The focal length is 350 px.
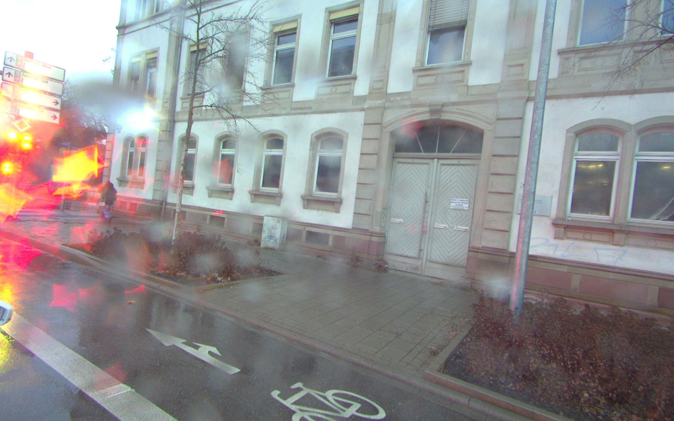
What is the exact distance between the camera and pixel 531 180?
7.92 metres

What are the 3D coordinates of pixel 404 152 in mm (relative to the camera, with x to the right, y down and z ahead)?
(1911, -1884, 9981)

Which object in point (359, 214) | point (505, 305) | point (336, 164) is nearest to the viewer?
point (505, 305)

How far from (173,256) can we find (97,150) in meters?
11.1

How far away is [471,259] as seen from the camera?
846 cm

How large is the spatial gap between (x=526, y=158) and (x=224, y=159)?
1038cm

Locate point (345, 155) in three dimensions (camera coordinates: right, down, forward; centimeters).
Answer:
(23, -188, 1054)

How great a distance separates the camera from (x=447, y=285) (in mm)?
8238

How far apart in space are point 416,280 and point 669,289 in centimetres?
483

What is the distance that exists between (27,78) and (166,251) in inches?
464

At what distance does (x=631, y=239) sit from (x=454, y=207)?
12.0 feet

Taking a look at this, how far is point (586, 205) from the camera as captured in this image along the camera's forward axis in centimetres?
753

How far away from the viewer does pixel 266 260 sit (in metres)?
9.31

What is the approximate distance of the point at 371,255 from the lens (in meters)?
9.89

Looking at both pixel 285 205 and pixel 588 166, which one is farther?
pixel 285 205

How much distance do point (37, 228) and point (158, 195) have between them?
5.21 metres

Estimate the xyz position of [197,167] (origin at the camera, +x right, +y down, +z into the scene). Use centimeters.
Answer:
(-580, -206, 1427)

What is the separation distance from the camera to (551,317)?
504cm

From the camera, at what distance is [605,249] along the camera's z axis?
23.5 feet

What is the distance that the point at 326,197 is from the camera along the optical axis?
11050mm

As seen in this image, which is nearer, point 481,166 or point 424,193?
point 481,166

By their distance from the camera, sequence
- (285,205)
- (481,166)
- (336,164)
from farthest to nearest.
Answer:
(285,205) > (336,164) > (481,166)

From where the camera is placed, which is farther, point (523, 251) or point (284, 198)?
point (284, 198)
